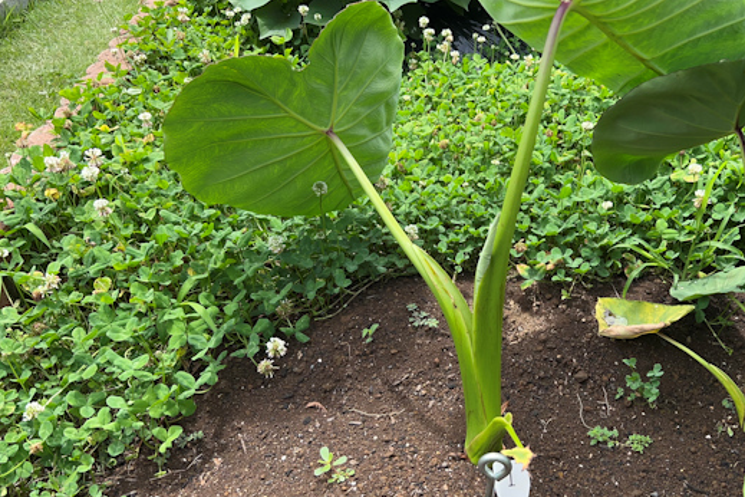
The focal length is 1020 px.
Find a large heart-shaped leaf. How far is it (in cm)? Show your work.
Position in the image: (290, 119)
Edges: (181, 177), (402, 59)
Span in the image = sqrt((402 - 181)^2 + (177 - 59)^2) = 251 px
Actual span ≈ 27.0 cm
Depth = focal length * actual span / span in the image = 1020 * 27.0 / 251 = 109.7 cm
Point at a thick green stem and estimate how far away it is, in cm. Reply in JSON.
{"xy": [505, 231], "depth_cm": 90.6}
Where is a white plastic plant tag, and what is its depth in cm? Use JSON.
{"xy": [514, 491], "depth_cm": 92.9}
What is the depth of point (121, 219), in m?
1.336
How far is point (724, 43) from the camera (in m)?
0.962
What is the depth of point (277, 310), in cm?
117.2
